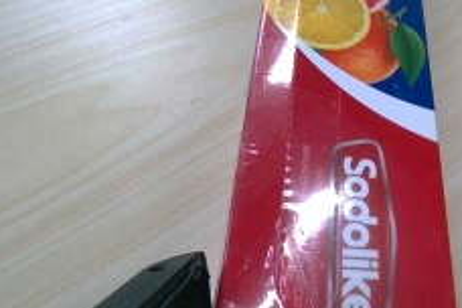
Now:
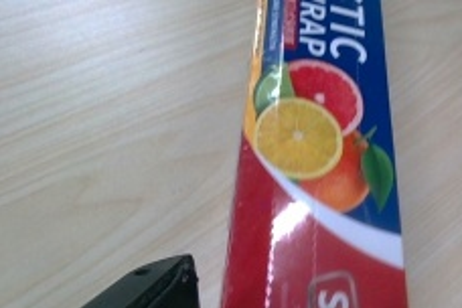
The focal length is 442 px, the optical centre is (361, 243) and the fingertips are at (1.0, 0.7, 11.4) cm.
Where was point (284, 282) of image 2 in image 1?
[306, 144]
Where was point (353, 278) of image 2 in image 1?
[382, 146]
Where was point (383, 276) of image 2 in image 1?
[416, 147]
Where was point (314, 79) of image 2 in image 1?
out of view
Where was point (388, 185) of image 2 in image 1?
[419, 62]
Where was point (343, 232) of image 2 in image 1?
[371, 101]
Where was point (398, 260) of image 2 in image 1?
[432, 133]
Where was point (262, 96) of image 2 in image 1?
out of view
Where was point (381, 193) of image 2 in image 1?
[412, 69]
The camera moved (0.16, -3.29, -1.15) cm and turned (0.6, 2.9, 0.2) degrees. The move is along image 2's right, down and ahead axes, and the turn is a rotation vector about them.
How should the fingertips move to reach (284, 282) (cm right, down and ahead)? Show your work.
Match in image 1: (306, 144)
Lens distortion: small
Without the rotation = (306, 144) rotated by (-0.6, -2.9, -0.2) degrees = (283, 148)
Shift in y = 148 - 282 = -134 px
Pixels from centre = 148 - 243 = -95 px
Depth = (focal length × move down - pixels from centre × move ahead) / shift = (442 × (-3.29) - (-95) × (-1.15)) / (-134) = (-1454.18 - 109.25) / (-134) = -1563.43 / (-134) = 11.7 cm
Right of the camera = (x - centre x) × depth / focal length = (284 - 361) × 11.7 / 442 = -2.0 cm
Down from the camera = (y - centre y) × depth / focal length = (282 - 243) × 11.7 / 442 = 1.0 cm
Offset = (right, down, depth) - fingertips = (-2.0, 1.0, 11.7) - (1.0, 0.7, 11.4) = (-3.0, 0.3, 0.3) cm
Would closing now pinch that exact spot? maybe
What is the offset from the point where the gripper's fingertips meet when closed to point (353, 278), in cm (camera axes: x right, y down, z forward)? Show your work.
Match in image 1: (382, 146)
Lens distortion: small
Without the rotation = (382, 146) rotated by (-0.6, -2.9, -0.2) degrees = (359, 151)
Shift in y = 151 - 278 = -127 px
Pixels from centre = 151 - 243 = -92 px
Depth = (focal length × move down - pixels from centre × move ahead) / shift = (442 × (-3.29) - (-92) × (-1.15)) / (-127) = (-1454.18 - 105.8) / (-127) = -1559.98 / (-127) = 12.3 cm
Right of the camera = (x - centre x) × depth / focal length = (353 - 361) × 12.3 / 442 = -0.2 cm
Down from the camera = (y - centre y) × depth / focal length = (278 - 243) × 12.3 / 442 = 1.0 cm
Offset = (right, down, depth) - fingertips = (-0.2, 1.0, 12.3) - (1.0, 0.7, 11.4) = (-1.2, 0.3, 0.9) cm
Would closing now pinch that exact spot? maybe
